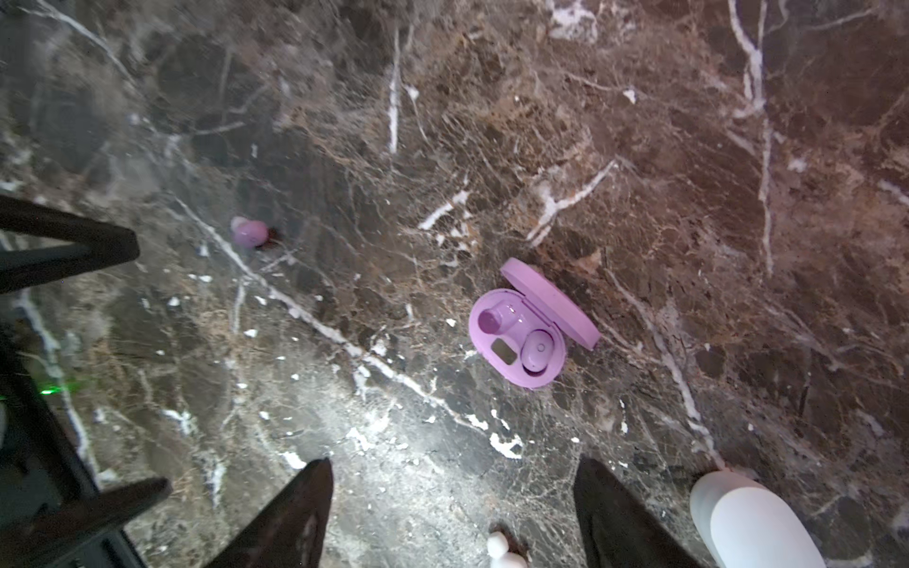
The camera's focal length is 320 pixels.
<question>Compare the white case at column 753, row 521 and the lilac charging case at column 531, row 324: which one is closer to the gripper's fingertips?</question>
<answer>the lilac charging case</answer>
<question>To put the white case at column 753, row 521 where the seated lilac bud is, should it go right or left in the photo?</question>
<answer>left</answer>
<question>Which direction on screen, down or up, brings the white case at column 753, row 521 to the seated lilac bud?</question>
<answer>up</answer>
